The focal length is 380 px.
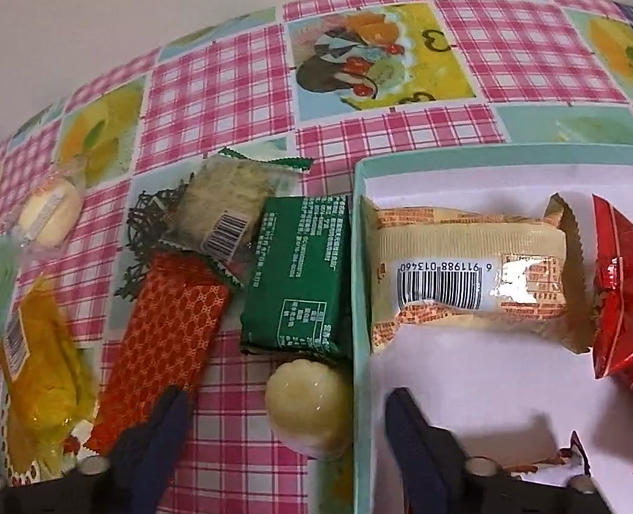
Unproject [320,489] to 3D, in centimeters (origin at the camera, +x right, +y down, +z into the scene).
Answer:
(0.3, 10.0, 14.1)

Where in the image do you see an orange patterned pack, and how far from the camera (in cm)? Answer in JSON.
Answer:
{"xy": [161, 345], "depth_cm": 17.7}

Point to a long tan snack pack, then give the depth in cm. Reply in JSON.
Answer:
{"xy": [473, 278], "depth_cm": 12.4}

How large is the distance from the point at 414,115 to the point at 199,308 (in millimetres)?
169

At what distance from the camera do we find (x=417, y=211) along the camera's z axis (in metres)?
0.143

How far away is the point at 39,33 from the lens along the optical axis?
270 mm

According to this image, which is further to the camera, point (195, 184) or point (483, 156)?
point (195, 184)

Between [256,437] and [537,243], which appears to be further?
[256,437]

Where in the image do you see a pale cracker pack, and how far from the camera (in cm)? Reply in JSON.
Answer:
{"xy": [228, 205], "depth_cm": 19.1}

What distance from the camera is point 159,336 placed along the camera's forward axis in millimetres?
180

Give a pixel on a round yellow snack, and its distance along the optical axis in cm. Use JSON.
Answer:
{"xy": [307, 406], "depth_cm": 12.5}

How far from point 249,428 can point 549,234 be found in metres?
0.154

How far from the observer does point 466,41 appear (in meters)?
0.233

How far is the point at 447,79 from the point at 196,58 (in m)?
0.207

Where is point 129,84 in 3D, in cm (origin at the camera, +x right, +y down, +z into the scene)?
(-17.2, -17.0, 30.0)

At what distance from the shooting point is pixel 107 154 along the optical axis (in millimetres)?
274

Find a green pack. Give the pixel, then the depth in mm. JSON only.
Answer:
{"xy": [301, 284], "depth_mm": 156}

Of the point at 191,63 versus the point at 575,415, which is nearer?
the point at 575,415

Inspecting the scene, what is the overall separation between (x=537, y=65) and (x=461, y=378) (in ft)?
0.751

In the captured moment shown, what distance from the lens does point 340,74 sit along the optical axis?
24.1 cm

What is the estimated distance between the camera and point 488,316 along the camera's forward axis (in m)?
0.129

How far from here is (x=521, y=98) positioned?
0.675 ft
